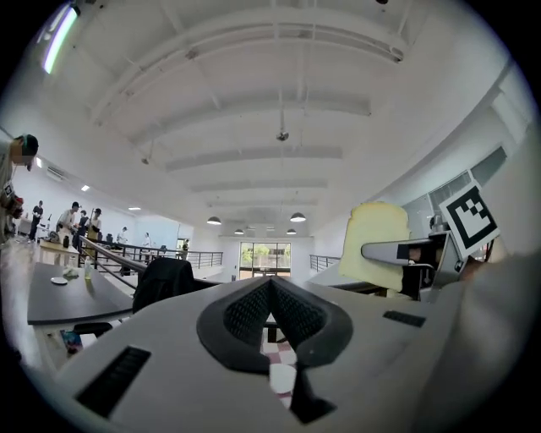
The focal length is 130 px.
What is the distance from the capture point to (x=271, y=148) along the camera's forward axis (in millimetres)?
3190

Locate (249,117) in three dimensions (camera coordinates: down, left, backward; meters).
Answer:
(-2.056, 0.414, -2.274)

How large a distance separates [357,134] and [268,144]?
2225 millimetres

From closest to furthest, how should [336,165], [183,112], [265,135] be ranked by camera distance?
[183,112] → [265,135] → [336,165]

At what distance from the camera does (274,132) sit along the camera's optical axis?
105.07 inches

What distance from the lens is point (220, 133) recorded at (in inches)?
103.18

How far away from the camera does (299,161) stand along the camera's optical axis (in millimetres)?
3549

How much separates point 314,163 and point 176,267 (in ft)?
13.12

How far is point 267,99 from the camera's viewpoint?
1.89m

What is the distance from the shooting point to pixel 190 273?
0.58 meters

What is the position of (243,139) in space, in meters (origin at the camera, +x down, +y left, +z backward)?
(-1.905, 0.664, -2.884)

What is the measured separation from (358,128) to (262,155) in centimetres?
252.2

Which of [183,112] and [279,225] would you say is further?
[279,225]

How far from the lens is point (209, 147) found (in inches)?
119.82

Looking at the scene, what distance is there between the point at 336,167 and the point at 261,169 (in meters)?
2.38

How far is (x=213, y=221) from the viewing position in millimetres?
4634

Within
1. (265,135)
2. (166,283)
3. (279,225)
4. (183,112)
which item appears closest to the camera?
(166,283)

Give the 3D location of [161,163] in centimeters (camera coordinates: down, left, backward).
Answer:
(-177.4, 366.5, -336.9)

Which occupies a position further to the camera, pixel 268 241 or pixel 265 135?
pixel 268 241

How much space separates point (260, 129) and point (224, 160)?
1.47 m

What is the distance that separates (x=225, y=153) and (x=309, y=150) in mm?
2364

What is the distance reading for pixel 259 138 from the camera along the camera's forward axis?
2855 mm

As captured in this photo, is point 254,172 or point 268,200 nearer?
point 254,172
